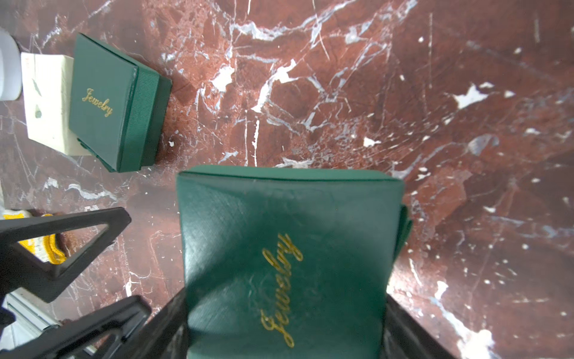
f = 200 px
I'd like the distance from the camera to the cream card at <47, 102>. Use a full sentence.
The image puts the cream card at <47, 102> at a depth of 206 millimetres.

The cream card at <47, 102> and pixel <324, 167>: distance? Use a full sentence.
Measured in 3D, the distance from the cream card at <47, 102> to pixel <324, 167> is 285 millimetres.

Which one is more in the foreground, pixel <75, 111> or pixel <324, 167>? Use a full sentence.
Looking at pixel <75, 111> and pixel <324, 167>, what sits nearer the lens is pixel <324, 167>.

